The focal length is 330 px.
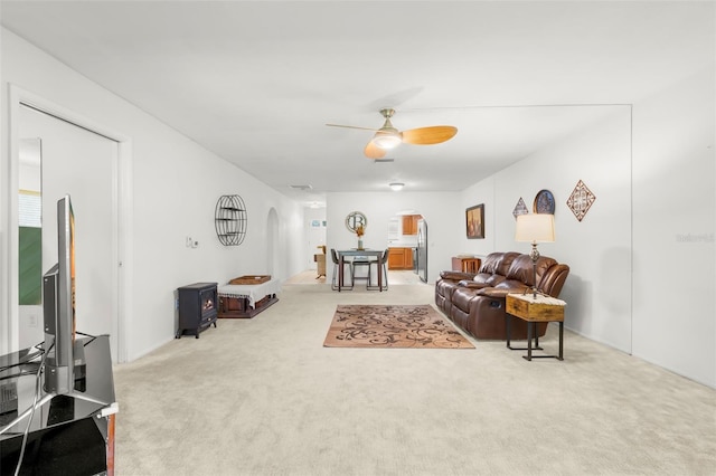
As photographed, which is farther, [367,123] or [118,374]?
[367,123]

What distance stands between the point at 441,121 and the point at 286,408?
3.04 m

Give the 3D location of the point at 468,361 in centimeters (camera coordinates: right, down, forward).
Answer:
(101, 114, 305)

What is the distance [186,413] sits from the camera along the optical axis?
7.00 feet

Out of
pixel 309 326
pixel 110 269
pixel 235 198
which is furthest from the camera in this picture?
pixel 235 198

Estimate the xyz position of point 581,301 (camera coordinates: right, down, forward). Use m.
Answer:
(2.62, 0.74, 3.90)

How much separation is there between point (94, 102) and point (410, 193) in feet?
22.4

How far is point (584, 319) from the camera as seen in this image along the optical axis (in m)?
3.83

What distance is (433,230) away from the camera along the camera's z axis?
8.56 m

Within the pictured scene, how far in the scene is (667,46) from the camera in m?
2.20

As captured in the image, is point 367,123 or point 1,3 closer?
point 1,3

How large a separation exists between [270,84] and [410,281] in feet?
23.1

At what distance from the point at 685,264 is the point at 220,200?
17.5ft

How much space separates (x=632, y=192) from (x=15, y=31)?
4978 mm

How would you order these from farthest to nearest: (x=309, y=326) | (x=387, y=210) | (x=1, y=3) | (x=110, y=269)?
1. (x=387, y=210)
2. (x=309, y=326)
3. (x=110, y=269)
4. (x=1, y=3)

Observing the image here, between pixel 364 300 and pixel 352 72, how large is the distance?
176 inches

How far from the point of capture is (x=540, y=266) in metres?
3.79

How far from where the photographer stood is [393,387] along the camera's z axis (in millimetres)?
2521

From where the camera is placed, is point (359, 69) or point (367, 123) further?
point (367, 123)

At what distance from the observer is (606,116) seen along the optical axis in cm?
347

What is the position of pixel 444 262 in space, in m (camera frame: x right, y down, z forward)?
(2.24, 0.62, 8.56)

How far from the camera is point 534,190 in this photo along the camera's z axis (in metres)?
4.91

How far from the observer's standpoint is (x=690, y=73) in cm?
260
